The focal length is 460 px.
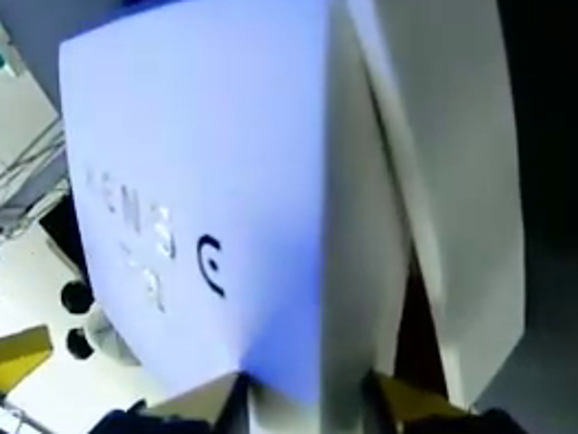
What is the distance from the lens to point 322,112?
7.1 cm

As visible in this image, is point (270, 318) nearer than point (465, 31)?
No

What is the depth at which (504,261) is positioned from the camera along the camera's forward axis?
4.46 inches

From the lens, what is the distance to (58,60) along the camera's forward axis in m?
0.414

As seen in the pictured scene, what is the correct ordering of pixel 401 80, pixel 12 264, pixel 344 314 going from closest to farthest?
1. pixel 401 80
2. pixel 344 314
3. pixel 12 264

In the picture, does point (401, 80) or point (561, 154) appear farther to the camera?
point (561, 154)

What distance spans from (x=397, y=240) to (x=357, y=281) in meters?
0.012

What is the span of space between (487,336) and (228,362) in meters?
0.073

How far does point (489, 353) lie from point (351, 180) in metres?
0.082

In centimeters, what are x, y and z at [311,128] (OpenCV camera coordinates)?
(0.4, -1.4, 7.3)

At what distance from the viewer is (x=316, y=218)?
79 mm

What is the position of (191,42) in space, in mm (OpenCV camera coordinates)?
(-21, -37, 92)

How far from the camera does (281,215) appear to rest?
8.6 centimetres

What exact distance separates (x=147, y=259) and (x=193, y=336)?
0.031m

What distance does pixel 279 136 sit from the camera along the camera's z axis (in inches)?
3.14

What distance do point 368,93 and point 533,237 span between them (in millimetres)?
78

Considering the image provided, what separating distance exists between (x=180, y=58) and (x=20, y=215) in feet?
5.953

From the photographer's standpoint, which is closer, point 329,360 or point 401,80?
point 401,80

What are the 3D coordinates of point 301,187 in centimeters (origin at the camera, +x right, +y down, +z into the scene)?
(0.2, -0.5, 7.9)

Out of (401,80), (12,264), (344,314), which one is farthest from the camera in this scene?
(12,264)

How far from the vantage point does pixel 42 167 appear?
1706 mm

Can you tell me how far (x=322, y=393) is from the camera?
0.095 meters

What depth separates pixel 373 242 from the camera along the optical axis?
8.8 centimetres
